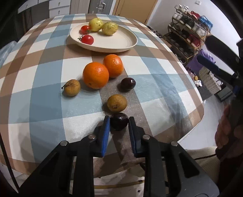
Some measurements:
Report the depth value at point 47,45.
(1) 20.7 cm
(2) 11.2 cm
(1)
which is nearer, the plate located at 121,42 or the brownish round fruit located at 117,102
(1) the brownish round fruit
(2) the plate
(1)
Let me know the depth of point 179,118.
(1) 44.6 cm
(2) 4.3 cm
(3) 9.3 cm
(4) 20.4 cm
(4)
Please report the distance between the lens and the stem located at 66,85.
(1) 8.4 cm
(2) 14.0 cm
(2)
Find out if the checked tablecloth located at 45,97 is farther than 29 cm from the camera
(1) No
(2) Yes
(1)
